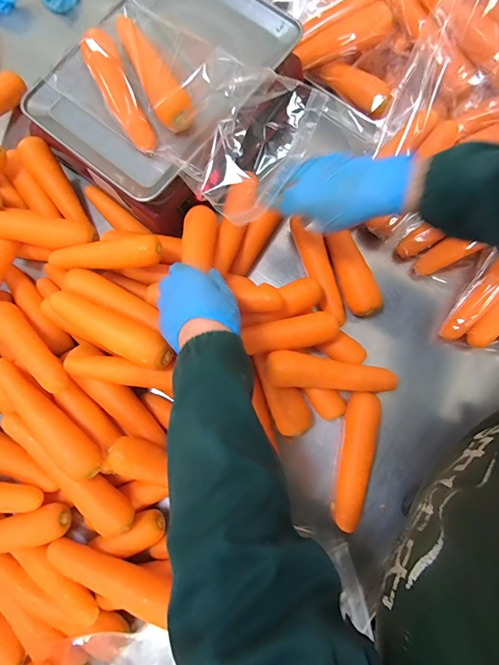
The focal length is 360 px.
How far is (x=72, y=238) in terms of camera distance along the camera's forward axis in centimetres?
50.0

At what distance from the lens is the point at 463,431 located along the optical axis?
50.3cm

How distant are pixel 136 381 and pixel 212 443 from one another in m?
0.19

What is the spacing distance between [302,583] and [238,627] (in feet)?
0.16

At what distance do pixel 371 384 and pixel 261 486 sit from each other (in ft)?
0.78

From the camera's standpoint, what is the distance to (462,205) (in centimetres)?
31.5

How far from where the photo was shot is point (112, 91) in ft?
1.54

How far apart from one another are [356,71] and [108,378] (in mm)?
566

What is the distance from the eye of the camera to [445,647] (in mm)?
206

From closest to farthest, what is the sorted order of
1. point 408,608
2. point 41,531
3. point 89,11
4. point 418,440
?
1. point 408,608
2. point 41,531
3. point 418,440
4. point 89,11

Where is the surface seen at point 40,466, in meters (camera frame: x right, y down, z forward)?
(-0.252, 0.162, 0.439)

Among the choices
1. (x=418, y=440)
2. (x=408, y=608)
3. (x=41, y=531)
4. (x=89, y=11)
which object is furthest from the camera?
(x=89, y=11)

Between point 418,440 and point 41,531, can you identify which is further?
point 418,440

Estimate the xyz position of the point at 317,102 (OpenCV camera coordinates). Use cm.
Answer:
(7.0, -23.6, 37.4)

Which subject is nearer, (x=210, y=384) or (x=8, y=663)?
(x=210, y=384)

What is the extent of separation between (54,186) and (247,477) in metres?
0.51

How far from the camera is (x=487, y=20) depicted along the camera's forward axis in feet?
1.51

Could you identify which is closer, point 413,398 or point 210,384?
point 210,384

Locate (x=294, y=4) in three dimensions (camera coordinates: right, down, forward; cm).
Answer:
(7.4, -54.2, 60.1)

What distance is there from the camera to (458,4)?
0.45 meters

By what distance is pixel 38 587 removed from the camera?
43.0 cm

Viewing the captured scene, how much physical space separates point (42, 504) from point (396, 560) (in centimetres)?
39.8

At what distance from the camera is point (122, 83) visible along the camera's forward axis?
0.47 m
